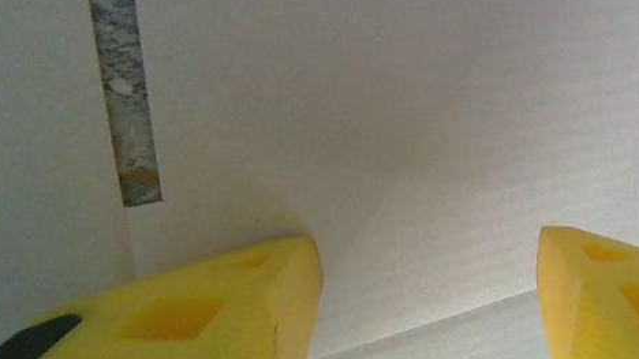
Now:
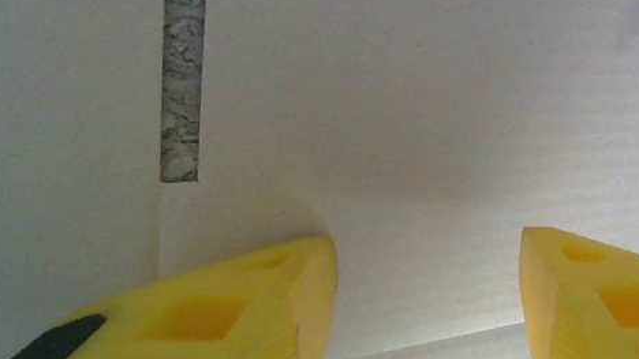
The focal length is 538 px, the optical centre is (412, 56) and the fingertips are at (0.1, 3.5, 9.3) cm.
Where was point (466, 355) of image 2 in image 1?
[468, 331]
